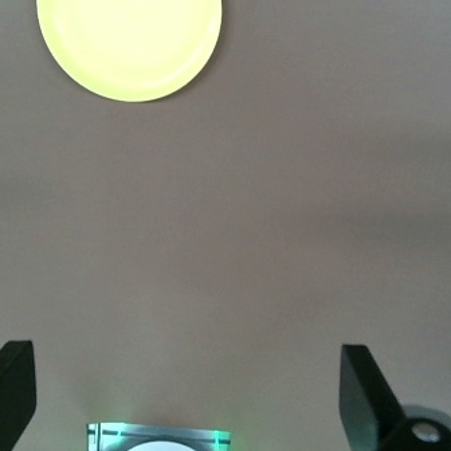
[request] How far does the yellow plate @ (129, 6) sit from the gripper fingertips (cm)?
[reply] 44.6
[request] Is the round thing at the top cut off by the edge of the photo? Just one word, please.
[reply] Yes
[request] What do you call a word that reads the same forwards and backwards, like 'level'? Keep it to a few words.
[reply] A palindrome
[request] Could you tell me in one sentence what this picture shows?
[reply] A bright yellow plate lies at the top of a plain greyish-brown surface, with two black gripper fingers at the lower sides and a silvery object with a white rounded part and greenish glow at the bottom edge.
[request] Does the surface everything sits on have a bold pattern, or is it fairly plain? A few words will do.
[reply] Fairly plain, with soft shadows
